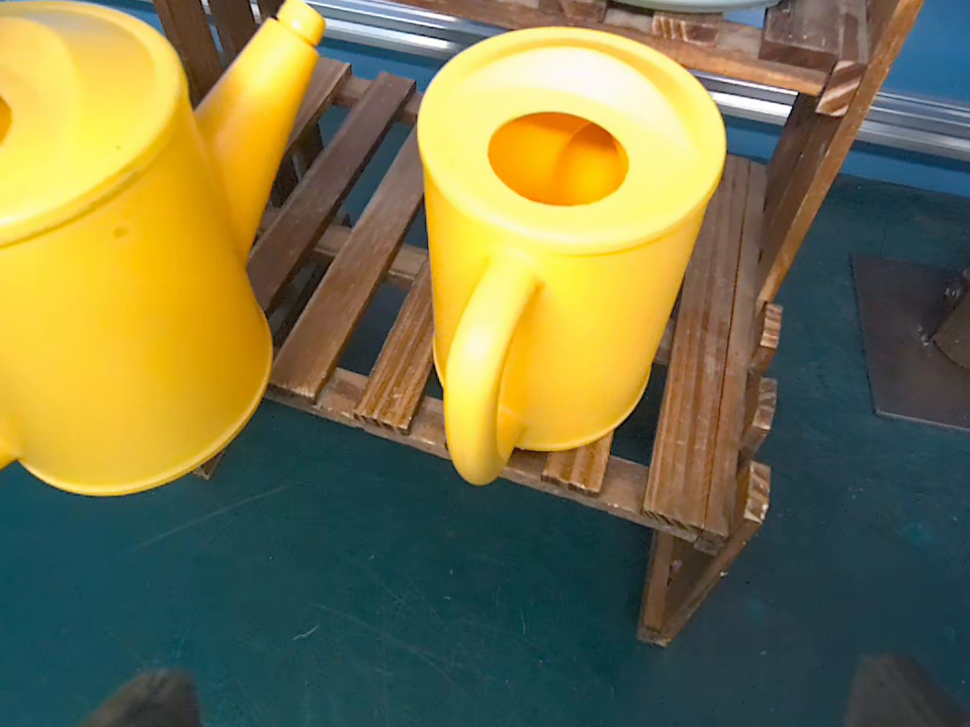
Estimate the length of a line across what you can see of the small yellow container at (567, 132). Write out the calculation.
Physical span ≈ 14.1 cm
Edges: (562, 29), (595, 438)
Apparent span = √((595 - 562)² + (438 - 29)²) = 410 px
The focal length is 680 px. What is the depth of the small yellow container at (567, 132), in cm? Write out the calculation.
Depth = focal length · physical span / apparent span = 680 · 14.1 / 410 = 23.4 cm
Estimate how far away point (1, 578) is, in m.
0.389
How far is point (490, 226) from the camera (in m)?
0.186
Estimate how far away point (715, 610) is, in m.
0.391
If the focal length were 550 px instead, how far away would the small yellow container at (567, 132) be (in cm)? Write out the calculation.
Depth = focal length · physical span / apparent span = 550 · 14.1 / 410 = 18.9 cm
